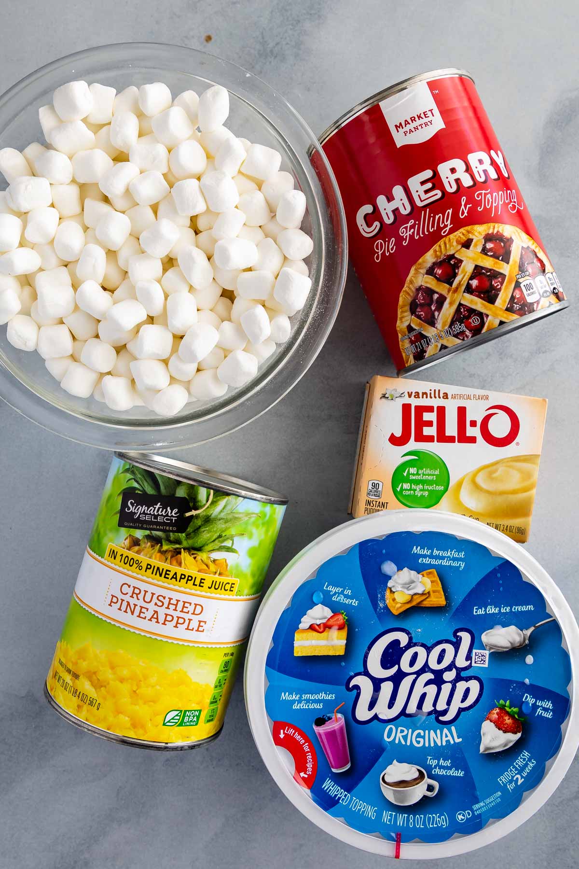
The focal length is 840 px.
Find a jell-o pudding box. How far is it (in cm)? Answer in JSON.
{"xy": [449, 452], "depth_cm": 38.0}
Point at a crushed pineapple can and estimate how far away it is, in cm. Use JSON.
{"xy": [162, 604], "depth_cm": 34.9}
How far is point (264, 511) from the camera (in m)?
0.355
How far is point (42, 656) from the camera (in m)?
0.416
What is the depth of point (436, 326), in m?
0.350
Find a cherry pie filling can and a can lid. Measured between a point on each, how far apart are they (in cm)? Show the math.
Cherry pie filling can: pixel (437, 220), depth ≈ 34.3 cm
Can lid: pixel (201, 477), depth ≈ 36.2 cm
Difference in the image plane ≈ 14.5 cm
Depth difference = 36.2 - 34.3 = 1.9 cm
Straight-line distance = √(difference in the image plane² + depth difference²) = √(14.5² + 1.9²) = 14.6 cm
